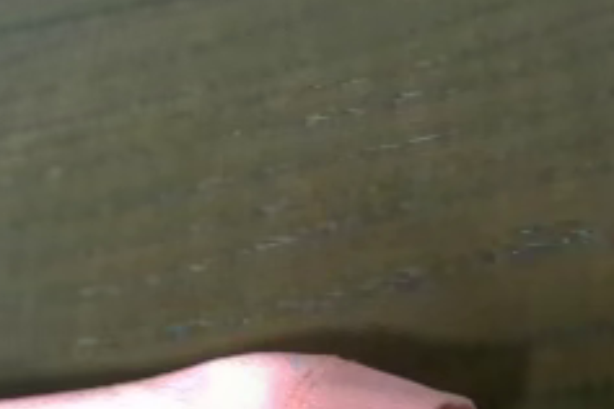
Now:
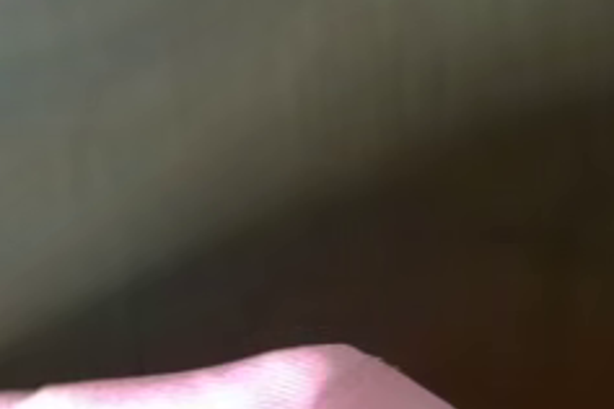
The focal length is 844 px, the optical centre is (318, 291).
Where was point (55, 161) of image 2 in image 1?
out of view
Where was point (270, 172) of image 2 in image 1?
out of view
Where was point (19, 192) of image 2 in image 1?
out of view
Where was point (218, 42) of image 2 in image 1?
out of view
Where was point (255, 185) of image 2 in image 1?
out of view
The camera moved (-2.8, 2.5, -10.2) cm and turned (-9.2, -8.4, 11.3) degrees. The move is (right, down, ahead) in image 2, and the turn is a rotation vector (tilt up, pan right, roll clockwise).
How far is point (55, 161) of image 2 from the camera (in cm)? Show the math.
Same point in image 1: out of view, so can't triangulate
Depth: about 30.4 cm
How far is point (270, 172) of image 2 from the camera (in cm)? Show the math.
Same point in image 1: out of view, so can't triangulate
Depth: about 25.0 cm
